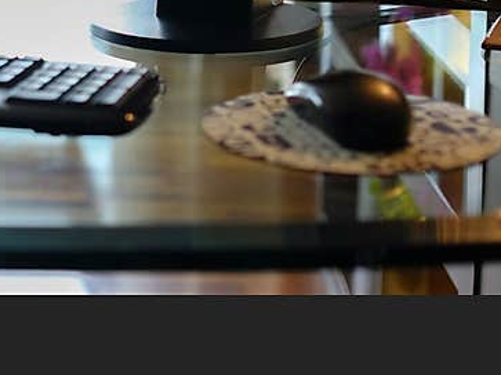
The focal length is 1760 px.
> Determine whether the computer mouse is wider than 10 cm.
no
